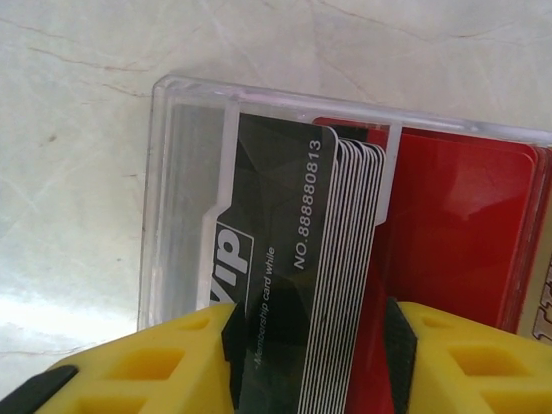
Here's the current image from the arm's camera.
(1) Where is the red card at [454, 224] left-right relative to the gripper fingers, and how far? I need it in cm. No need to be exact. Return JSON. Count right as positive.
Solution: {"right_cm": 3}
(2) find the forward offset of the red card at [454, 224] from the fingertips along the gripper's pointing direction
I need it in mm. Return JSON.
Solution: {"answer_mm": 6}
